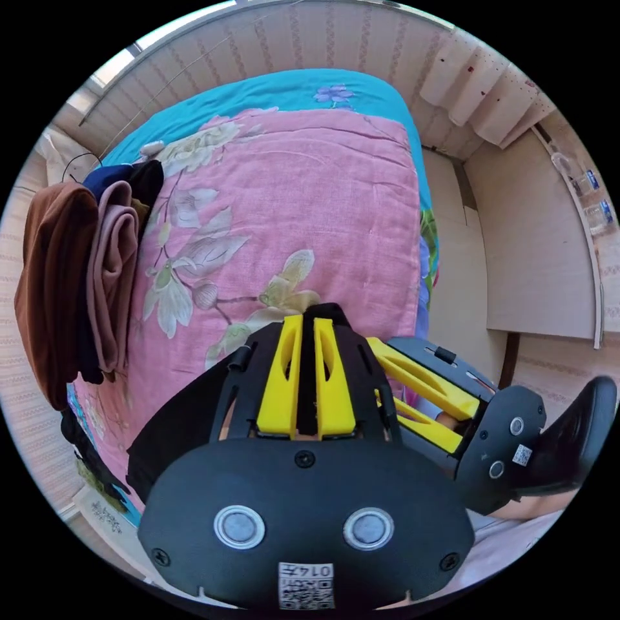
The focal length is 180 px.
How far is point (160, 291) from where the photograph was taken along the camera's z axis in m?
0.187

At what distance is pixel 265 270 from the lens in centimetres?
17.7

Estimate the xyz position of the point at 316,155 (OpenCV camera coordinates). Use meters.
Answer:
(0.006, -0.197, 0.170)

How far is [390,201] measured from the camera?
0.165 metres

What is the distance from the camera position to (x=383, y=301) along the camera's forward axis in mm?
169

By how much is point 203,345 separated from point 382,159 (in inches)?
12.21

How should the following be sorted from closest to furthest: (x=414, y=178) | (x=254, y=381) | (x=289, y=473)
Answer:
(x=289, y=473) → (x=254, y=381) → (x=414, y=178)

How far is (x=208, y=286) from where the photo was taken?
0.183 meters

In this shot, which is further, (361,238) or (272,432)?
(361,238)

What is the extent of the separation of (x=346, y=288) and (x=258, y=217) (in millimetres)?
123

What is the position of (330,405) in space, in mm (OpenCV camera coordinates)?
(7, 36, 68)

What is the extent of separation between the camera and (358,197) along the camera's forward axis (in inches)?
6.52

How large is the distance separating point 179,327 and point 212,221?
0.134 m

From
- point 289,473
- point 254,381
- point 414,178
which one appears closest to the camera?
point 289,473

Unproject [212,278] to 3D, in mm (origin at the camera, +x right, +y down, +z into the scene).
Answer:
(-112, -43, 182)

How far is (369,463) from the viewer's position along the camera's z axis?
0.144ft

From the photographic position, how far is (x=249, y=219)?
0.178 metres

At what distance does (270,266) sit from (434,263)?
0.202 meters

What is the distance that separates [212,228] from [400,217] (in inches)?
8.44

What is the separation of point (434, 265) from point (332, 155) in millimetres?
187

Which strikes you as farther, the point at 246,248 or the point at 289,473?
the point at 246,248

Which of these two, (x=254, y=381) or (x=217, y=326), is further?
(x=217, y=326)

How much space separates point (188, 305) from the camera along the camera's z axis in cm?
18.5
